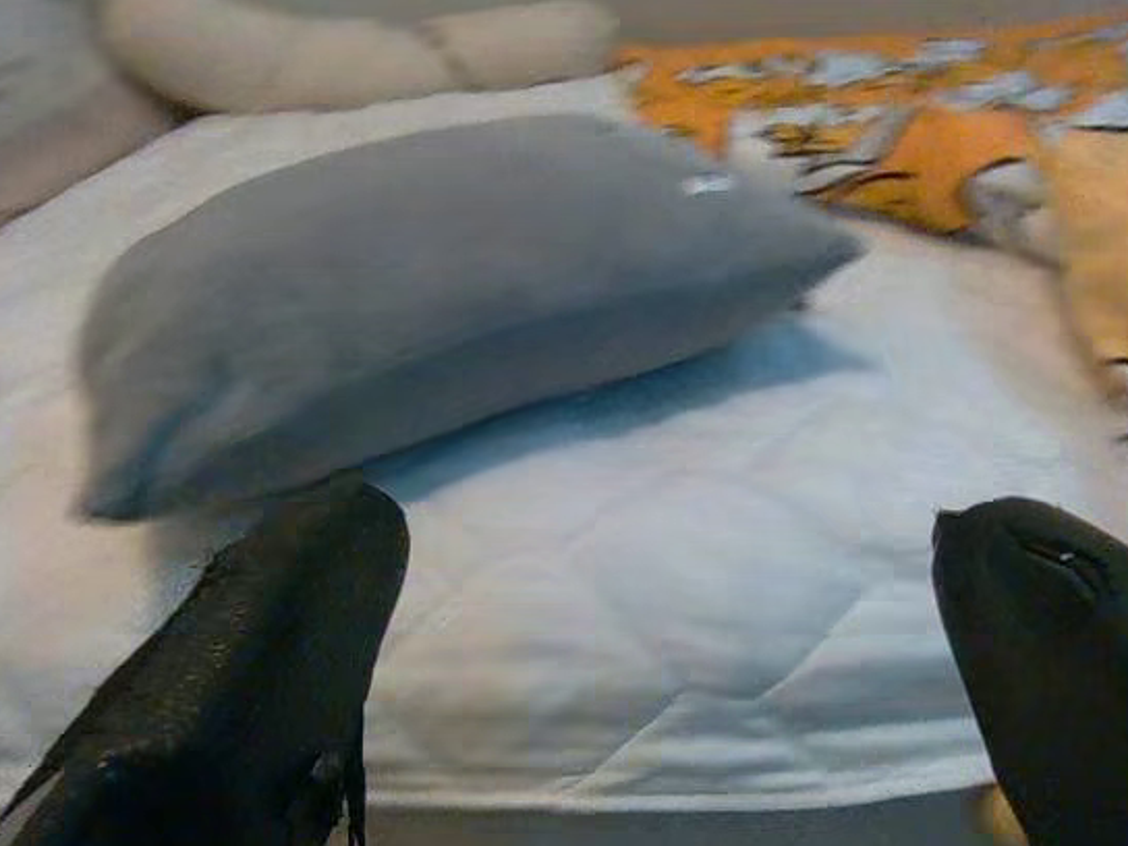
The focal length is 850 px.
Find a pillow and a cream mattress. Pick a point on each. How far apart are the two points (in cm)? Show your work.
Pillow: at (368, 301), depth ≈ 36.7 cm
Cream mattress: at (666, 608), depth ≈ 37.8 cm
Gap in the image plane ≈ 18.8 cm
Depth gap = 37.8 - 36.7 = 1.1 cm
Total distance = √(gap in the image plane² + depth gap²) = √(18.8² + 1.1²) = 18.8 cm
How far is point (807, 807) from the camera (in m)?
0.380
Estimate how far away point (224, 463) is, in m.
0.356
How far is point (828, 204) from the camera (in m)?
0.699
